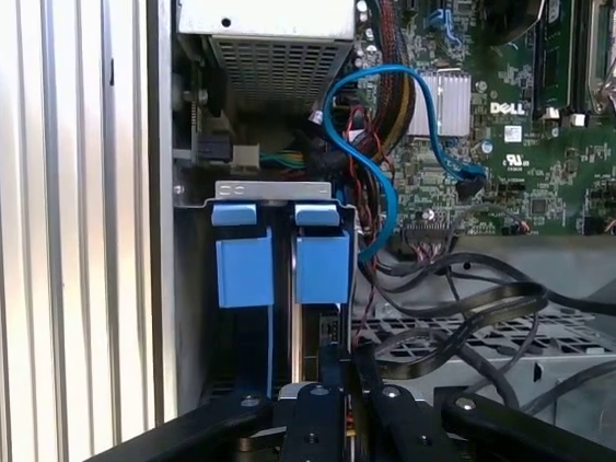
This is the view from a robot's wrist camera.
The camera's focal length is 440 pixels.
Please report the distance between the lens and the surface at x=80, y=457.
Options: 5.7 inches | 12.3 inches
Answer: 12.3 inches
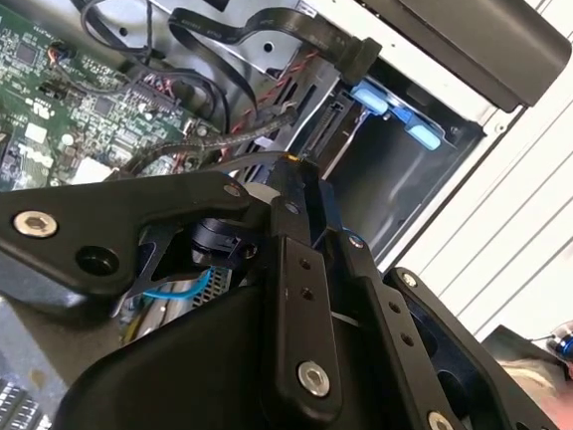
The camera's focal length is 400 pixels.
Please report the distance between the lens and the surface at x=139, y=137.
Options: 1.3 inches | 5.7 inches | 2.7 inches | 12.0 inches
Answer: 12.0 inches
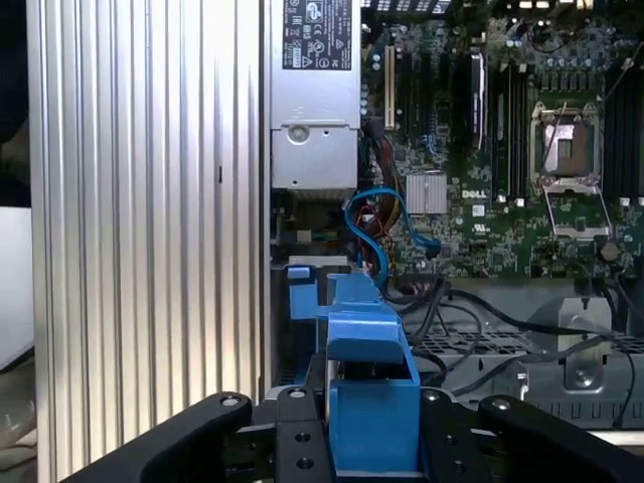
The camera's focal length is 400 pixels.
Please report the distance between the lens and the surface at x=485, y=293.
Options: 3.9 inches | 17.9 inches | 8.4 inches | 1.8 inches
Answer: 17.9 inches
